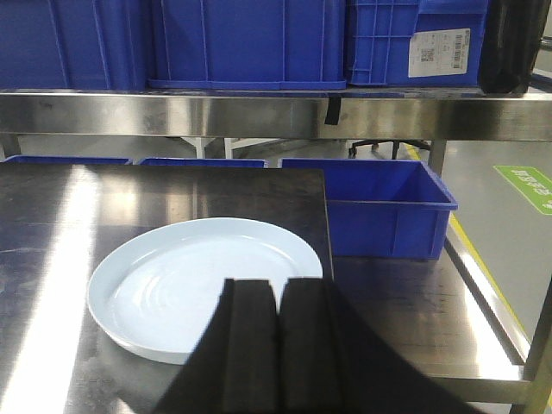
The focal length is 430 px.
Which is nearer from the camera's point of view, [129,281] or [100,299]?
[100,299]

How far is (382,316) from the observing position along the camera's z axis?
94.7 cm

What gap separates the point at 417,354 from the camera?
2.761 ft

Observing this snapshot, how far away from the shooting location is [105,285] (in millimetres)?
341

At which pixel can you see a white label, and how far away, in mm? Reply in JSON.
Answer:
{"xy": [438, 52], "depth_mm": 730}

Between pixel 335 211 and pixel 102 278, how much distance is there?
825mm

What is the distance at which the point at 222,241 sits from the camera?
1.381 feet

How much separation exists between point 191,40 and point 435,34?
1.356 ft

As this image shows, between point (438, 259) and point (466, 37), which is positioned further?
point (438, 259)

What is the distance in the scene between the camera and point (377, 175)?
141.9 cm

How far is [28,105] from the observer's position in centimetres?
61.6

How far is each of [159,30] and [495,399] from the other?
877 millimetres

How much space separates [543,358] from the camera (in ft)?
2.280

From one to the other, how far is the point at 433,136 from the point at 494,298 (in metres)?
0.555

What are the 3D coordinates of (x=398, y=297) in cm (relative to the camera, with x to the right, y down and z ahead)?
(28.8, 24.5, 100.9)

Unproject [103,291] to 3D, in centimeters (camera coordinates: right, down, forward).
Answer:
(-13.4, 7.6, 33.6)

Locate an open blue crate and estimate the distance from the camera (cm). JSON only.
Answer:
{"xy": [388, 207], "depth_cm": 109.7}

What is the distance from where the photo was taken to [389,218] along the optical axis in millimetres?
1109

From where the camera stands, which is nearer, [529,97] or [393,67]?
[529,97]
